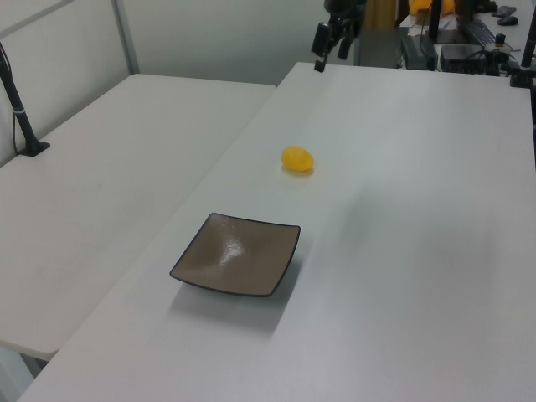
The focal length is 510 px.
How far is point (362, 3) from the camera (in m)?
0.989
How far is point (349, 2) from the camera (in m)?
0.979
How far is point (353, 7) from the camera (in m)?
0.986
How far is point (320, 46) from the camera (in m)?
1.042
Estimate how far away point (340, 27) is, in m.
1.025
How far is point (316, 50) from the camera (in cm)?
102.7
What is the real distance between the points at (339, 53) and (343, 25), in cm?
10.3
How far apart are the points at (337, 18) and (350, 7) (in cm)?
3.2
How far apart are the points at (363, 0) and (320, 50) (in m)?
0.122
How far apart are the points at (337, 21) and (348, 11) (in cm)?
2.9
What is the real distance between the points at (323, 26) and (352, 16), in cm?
5.9
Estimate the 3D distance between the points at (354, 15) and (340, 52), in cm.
13.6
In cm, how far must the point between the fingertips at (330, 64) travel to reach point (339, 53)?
4.6
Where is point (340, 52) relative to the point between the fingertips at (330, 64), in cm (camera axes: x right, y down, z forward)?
2.5, -3.2, 2.2
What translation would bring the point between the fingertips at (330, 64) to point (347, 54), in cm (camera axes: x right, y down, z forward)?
3.8, -2.6, 1.4
